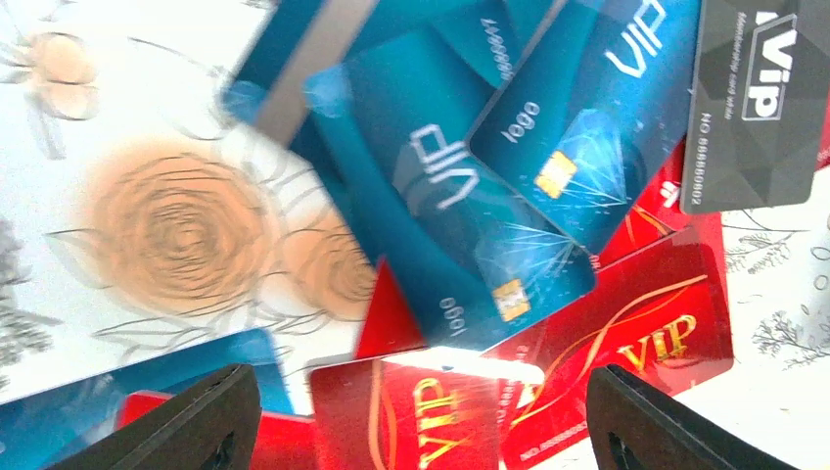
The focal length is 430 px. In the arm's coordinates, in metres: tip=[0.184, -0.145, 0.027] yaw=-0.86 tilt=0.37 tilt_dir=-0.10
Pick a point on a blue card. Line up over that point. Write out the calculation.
Blue card: at (577, 136)
Spot straight below the gripper: (402, 343)
Offset right in the image ≈ 0.050 m
Offset up in the image ≈ 0.055 m
Image right, in the arm's axes = (cos(yaw), sin(yaw)) = (cos(-0.86), sin(-0.86)) = (0.652, -0.758)
Image up, in the arm's axes = (-sin(yaw), cos(yaw)) = (0.758, 0.652)
Move = offset right × image right + offset up × image up = 0.050 × (0.652, -0.758) + 0.055 × (0.758, 0.652) = (0.074, -0.002) m
Target = tip + move = (0.184, -0.145) + (0.074, -0.002) = (0.258, -0.147) m
Distance to move = √(0.074² + (-0.002)²) = 0.074 m
Lined up already (within 0.02 m)? 0.074 ≥ 0.02, so no
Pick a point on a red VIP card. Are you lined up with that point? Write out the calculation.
Red VIP card: at (404, 413)
Spot straight below the gripper: (402, 343)
Offset right in the image ≈ 0.001 m
Offset up in the image ≈ -0.022 m
Image right, in the arm's axes = (cos(yaw), sin(yaw)) = (cos(-0.86), sin(-0.86)) = (0.652, -0.758)
Image up, in the arm's axes = (-sin(yaw), cos(yaw)) = (0.758, 0.652)
Move = offset right × image right + offset up × image up = 0.001 × (0.652, -0.758) + (-0.022) × (0.758, 0.652) = (-0.016, -0.015) m
Target = tip + move = (0.184, -0.145) + (-0.016, -0.015) = (0.168, -0.160) m
Distance to move = √((-0.016)² + (-0.015)²) = 0.022 m
Lined up (within 0.02 m)? 0.022 ≥ 0.02, so no
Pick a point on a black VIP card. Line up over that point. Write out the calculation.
Black VIP card: at (761, 70)
Spot straight below the gripper: (402, 343)
Offset right in the image ≈ 0.113 m
Offset up in the image ≈ 0.074 m
Image right, in the arm's axes = (cos(yaw), sin(yaw)) = (cos(-0.86), sin(-0.86)) = (0.652, -0.758)
Image up, in the arm's axes = (-sin(yaw), cos(yaw)) = (0.758, 0.652)
Move = offset right × image right + offset up × image up = 0.113 × (0.652, -0.758) + 0.074 × (0.758, 0.652) = (0.130, -0.037) m
Target = tip + move = (0.184, -0.145) + (0.130, -0.037) = (0.314, -0.182) m
Distance to move = √(0.130² + (-0.037)²) = 0.135 m
Lined up already (within 0.02 m)? 0.135 ≥ 0.02, so no
